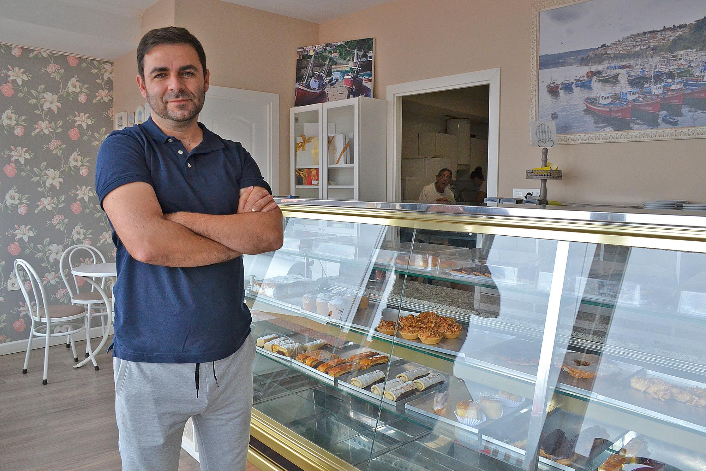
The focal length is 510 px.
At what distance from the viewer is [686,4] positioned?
2.99 metres

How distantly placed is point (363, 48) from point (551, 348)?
152 inches

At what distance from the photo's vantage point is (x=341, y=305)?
218 cm

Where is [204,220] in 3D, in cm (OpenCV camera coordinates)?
(-39, -4, 134)

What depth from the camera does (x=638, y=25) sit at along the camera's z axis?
10.4 ft

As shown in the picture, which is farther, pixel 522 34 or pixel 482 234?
pixel 522 34

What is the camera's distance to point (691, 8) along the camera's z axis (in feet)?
9.73

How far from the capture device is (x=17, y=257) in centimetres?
464

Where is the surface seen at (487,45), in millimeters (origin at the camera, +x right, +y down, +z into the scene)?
(1020, -1435, 3881)

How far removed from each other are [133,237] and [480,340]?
1.09m

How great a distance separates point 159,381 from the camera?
1309 millimetres

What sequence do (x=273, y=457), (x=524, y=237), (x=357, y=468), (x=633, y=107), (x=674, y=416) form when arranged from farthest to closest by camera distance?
(x=633, y=107) > (x=273, y=457) > (x=357, y=468) > (x=524, y=237) > (x=674, y=416)

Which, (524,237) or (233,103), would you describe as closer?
(524,237)

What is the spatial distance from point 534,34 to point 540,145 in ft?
2.61

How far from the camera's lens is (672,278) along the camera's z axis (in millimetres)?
1204

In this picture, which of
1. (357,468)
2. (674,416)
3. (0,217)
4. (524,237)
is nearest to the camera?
(674,416)

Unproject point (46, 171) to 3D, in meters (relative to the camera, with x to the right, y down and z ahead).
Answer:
(-2.85, -0.59, 4.77)

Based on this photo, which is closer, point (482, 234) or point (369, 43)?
point (482, 234)

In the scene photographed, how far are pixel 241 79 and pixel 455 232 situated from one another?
3.53m

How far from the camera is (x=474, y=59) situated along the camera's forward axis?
397 centimetres

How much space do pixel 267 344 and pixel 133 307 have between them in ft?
4.10

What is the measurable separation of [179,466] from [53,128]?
146 inches

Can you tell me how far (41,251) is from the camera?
15.7 ft
